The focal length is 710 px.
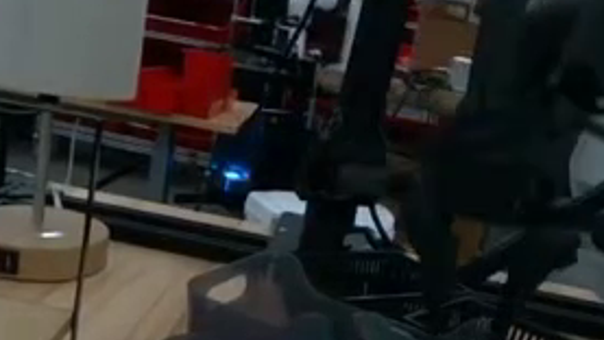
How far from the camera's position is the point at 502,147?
15.97 inches

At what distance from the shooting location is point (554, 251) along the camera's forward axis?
16.13 inches

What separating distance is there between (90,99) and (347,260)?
1.036 ft

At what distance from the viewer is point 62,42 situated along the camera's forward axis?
0.619 meters

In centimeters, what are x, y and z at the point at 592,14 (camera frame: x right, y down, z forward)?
(13.6, -7.3, 34.1)

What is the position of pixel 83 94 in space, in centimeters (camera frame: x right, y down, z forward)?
(-19.7, -6.7, 64.1)

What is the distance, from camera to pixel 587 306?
0.809 meters

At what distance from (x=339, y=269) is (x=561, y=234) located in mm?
381

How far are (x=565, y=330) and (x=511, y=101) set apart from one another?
0.463 metres

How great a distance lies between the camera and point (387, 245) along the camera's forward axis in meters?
0.798

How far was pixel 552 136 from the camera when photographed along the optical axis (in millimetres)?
404

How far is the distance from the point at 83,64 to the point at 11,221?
0.591ft

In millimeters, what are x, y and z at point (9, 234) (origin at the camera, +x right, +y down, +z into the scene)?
(-276, 61, 656)

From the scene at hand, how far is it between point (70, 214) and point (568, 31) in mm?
554

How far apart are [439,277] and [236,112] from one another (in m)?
2.215

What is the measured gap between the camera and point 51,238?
0.670 meters

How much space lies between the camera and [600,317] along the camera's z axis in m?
0.784

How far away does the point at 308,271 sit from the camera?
76.9cm
